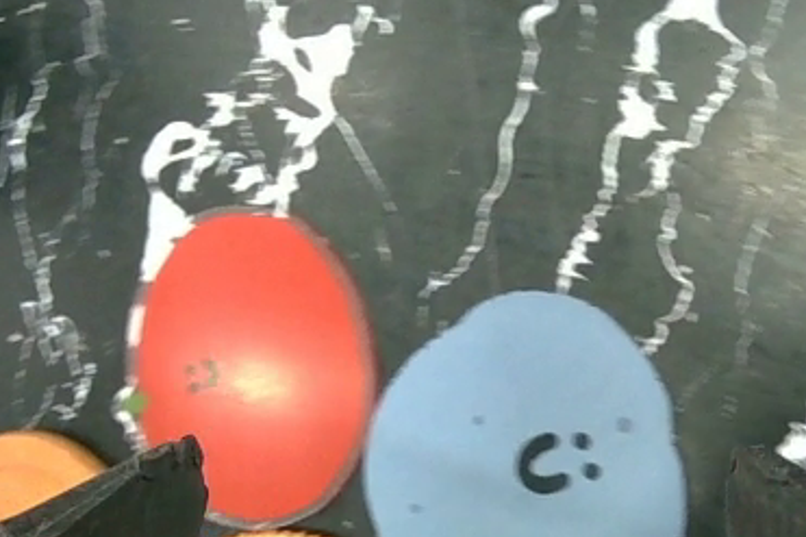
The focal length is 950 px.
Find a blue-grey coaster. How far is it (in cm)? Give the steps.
Position in the image: (520, 457)
Opposite edges: (367, 496), (673, 439)
Apparent size = √((673 - 367)² + (496 - 439)²) = 311 px
Physical size ≈ 8.2 cm
Depth = focal length · physical size / apparent size = 950 · 8.2 / 311 = 25.0 cm
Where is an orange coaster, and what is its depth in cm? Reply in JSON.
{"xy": [20, 468], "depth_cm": 28.6}
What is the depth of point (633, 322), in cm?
22.4
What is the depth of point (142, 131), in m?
0.272
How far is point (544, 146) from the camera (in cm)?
23.0
